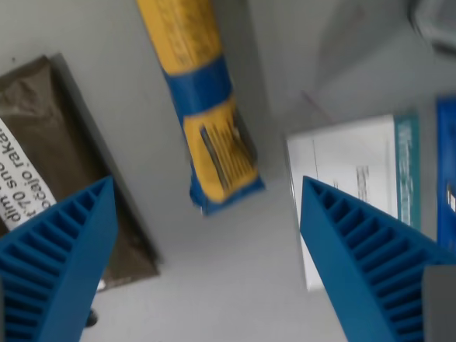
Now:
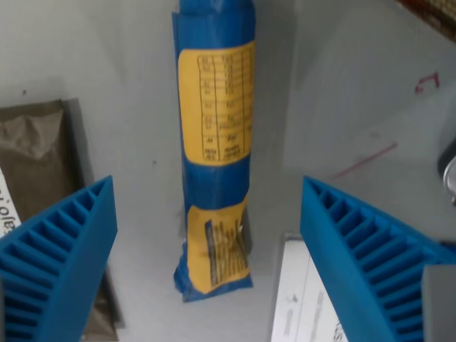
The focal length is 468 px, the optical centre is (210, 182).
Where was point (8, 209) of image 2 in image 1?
[30, 172]
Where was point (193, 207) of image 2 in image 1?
[184, 118]
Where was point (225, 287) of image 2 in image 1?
[239, 192]
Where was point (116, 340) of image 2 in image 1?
[158, 274]
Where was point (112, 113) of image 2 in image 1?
[93, 56]
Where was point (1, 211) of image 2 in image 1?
[25, 176]
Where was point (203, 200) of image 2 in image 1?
[190, 107]
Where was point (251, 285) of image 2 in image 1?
[263, 187]
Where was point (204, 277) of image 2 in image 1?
[215, 185]
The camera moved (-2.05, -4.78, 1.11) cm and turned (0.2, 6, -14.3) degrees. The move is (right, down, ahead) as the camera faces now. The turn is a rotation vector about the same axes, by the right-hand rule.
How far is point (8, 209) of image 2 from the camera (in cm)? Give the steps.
Same point in image 1: (30, 172)
Lens distortion: small
Corrected for the turn = (30, 172) rotated by (-0.2, -6, 14.3) degrees = (-20, 121)
Shift in y = 121 - 209 = -88 px
Pixels from centre = 121 - 182 = -61 px
Depth = (focal length * move down - pixels from centre * move ahead) / shift = (468 * (-4.78) - (-61) * 1.11) / (-88) = (-2237.04 - (-67.71)) / (-88) = -2169.33 / (-88) = 24.7 cm
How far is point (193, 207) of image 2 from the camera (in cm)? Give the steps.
Same point in image 1: (184, 118)
Lens distortion: small
Corrected for the turn = (184, 118) rotated by (-0.2, -6, 14.3) degrees = (152, 108)
Shift in y = 108 - 207 = -99 px
Pixels from centre = 108 - 182 = -74 px
Depth = (focal length * move down - pixels from centre * move ahead) / shift = (468 * (-4.78) - (-74) * 1.11) / (-99) = (-2237.04 - (-82.14)) / (-99) = -2154.9 / (-99) = 21.8 cm
